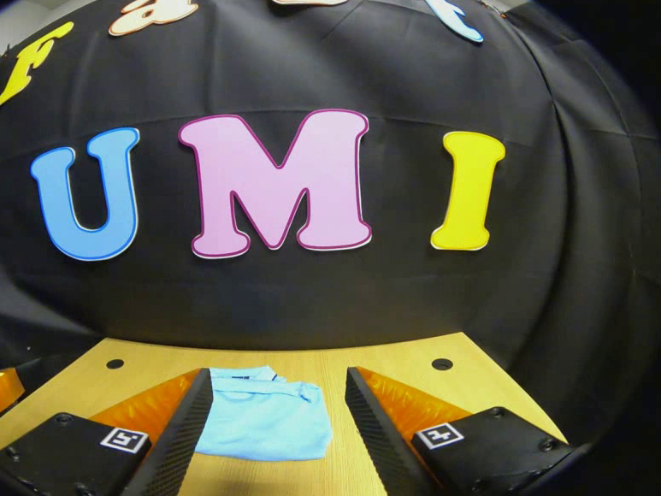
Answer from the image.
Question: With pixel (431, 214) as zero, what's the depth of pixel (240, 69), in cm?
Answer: -15.5 centimetres

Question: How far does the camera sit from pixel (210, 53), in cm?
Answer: 37.5 centimetres

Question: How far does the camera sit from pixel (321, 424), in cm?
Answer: 39.4 centimetres

